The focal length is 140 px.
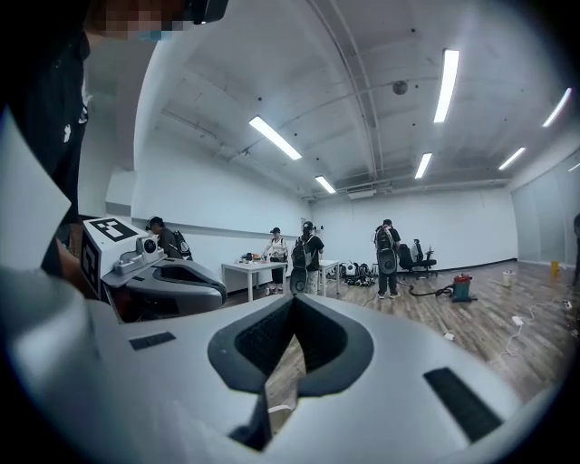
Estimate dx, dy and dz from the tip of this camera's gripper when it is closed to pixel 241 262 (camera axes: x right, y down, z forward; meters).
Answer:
(-1.200, 0.727, 2.854)

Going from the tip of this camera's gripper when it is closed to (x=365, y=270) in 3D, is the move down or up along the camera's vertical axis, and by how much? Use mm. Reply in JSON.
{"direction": "down", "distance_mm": 1339}

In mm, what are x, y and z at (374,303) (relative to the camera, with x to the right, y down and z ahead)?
(1516, 1414, 2174)

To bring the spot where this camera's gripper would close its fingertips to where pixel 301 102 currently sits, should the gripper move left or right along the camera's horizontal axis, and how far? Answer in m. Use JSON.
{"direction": "right", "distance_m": 0.124}

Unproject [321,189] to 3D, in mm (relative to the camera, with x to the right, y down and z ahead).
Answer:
(1062, -1517, 5217)

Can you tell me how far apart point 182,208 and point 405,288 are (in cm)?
504.0

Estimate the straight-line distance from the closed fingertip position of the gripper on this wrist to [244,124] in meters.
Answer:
3.000

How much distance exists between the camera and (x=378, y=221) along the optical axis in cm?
438.6

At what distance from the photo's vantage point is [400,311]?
1.677 m

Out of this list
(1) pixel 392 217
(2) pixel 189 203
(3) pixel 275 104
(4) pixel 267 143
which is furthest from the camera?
(1) pixel 392 217

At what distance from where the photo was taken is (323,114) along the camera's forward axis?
209.4cm

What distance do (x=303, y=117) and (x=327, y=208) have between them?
385.2 cm

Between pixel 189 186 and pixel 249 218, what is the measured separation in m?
1.559

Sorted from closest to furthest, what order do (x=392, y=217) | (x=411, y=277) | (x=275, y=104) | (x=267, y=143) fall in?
(x=275, y=104) < (x=267, y=143) < (x=411, y=277) < (x=392, y=217)

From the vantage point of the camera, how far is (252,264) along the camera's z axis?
2.662 m

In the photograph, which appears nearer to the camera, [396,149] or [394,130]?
[394,130]

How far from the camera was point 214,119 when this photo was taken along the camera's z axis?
73.48 inches

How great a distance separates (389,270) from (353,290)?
1.102m

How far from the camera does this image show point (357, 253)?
15.312ft

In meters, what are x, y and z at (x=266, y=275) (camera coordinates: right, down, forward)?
(-0.783, 1.363, 3.744)

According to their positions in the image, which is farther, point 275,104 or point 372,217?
point 372,217

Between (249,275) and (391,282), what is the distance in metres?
2.749

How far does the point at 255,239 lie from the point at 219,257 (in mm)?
1047

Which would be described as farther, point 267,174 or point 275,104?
point 267,174

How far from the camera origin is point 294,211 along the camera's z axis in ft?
16.419

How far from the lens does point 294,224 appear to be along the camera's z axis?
496.4 cm

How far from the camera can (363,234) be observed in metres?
4.631
